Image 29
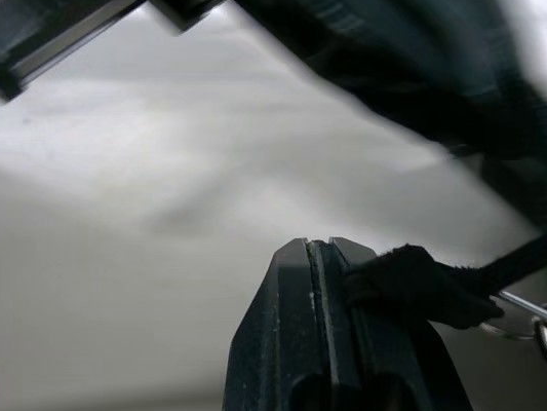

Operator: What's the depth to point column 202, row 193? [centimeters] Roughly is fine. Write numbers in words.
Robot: fourteen centimetres
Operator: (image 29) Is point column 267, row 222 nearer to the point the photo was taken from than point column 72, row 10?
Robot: no
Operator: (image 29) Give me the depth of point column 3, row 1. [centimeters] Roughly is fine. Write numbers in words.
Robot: seven centimetres
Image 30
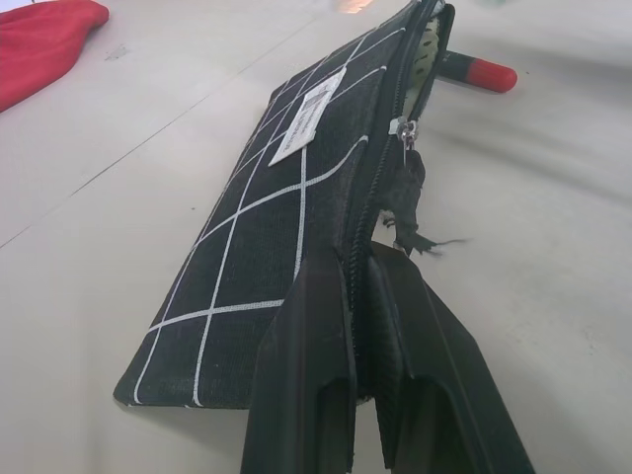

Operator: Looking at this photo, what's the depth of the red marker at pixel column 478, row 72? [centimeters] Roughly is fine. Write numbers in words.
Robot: twenty-eight centimetres
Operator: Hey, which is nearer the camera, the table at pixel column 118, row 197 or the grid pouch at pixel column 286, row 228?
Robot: the grid pouch
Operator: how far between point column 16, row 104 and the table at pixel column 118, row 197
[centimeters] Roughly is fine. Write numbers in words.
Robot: twenty-one centimetres
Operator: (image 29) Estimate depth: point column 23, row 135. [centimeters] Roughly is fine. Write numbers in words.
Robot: fifteen centimetres
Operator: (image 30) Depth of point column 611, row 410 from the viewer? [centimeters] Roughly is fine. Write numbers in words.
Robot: thirteen centimetres
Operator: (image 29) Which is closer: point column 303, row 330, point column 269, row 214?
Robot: point column 303, row 330
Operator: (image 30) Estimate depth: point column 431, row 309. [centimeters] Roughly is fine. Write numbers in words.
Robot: seven centimetres
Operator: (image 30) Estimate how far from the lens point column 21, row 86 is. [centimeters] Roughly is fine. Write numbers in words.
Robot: thirty-three centimetres
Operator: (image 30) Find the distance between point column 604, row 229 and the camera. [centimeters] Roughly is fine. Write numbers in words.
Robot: eighteen centimetres
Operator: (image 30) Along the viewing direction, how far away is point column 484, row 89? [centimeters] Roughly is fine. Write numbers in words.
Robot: twenty-eight centimetres
